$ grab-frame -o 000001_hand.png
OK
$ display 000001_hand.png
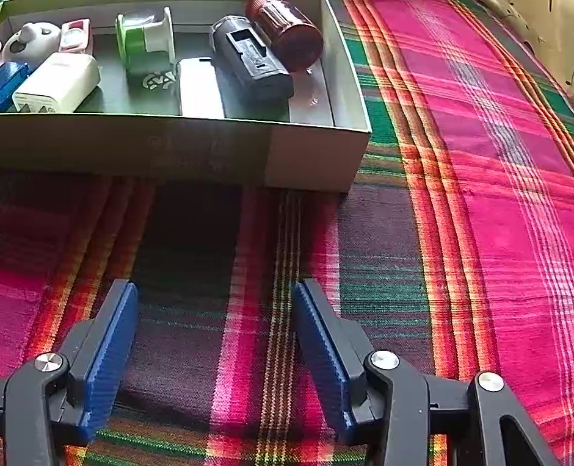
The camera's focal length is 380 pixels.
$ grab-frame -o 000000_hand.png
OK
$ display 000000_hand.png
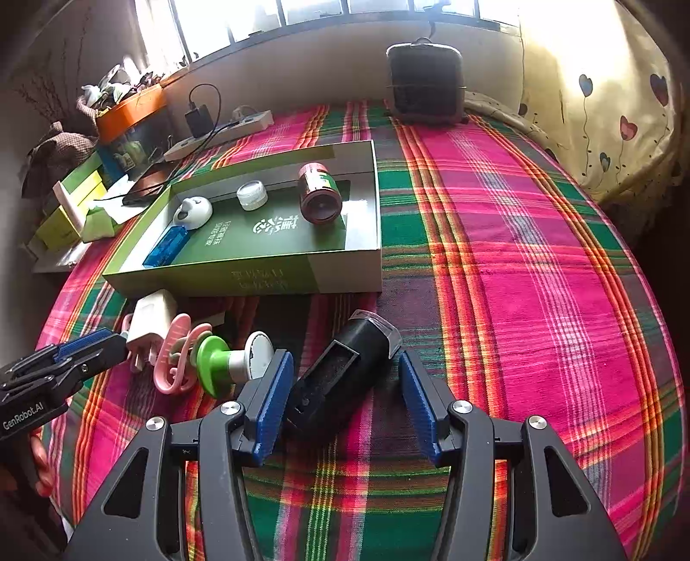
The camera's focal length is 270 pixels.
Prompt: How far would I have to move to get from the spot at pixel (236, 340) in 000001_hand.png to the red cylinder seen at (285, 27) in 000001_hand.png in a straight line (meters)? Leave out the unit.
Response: 0.157

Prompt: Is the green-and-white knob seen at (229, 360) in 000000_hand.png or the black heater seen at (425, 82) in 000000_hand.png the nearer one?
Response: green-and-white knob

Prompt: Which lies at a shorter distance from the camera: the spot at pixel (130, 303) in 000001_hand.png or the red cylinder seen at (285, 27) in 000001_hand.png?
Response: spot at pixel (130, 303) in 000001_hand.png

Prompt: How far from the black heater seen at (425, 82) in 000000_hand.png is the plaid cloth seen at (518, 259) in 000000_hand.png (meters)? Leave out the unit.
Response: 0.299

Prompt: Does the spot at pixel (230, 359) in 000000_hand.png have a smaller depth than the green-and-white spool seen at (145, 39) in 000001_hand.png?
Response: Yes.

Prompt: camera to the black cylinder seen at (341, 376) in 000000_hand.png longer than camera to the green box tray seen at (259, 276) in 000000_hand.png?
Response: No.

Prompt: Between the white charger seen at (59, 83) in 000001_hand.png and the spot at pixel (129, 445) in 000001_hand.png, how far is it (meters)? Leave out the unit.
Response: 0.164

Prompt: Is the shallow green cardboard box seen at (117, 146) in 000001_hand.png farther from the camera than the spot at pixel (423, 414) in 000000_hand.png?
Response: Yes.

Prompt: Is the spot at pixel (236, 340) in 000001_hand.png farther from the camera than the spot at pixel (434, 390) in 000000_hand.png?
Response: Yes.

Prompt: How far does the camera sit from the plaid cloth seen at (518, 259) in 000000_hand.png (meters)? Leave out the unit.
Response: 0.155

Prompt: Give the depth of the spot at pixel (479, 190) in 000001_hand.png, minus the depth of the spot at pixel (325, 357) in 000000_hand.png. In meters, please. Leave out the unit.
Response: 0.061

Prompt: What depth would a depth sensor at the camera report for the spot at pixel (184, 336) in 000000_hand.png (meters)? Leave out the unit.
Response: 0.137

